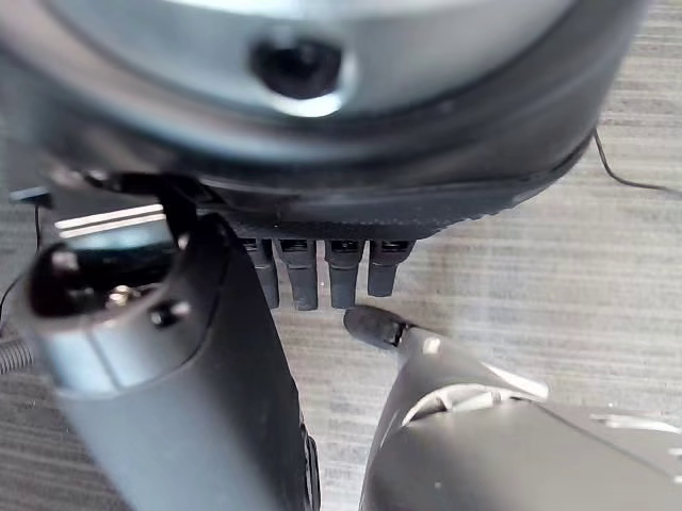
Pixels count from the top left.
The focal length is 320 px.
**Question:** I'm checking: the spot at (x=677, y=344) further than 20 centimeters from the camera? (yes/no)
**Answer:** yes

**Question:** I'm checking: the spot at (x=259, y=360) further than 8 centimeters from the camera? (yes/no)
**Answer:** no

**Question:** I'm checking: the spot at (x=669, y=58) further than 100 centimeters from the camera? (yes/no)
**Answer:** no

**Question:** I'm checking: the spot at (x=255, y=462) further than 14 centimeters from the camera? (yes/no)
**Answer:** no

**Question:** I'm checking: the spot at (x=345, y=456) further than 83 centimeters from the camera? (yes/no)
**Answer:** no

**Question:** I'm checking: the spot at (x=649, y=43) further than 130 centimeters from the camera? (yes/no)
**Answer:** no

